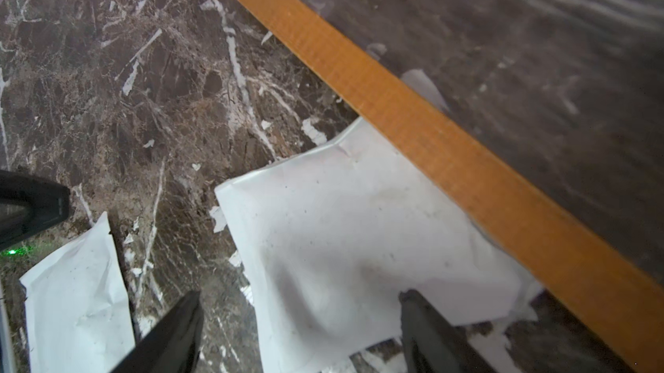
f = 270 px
required lateral move for the white-backed pouch at pixel column 353, row 245:
right
forward TCP travel left to the white-backed pouch at pixel column 353, row 245:
2.5 cm
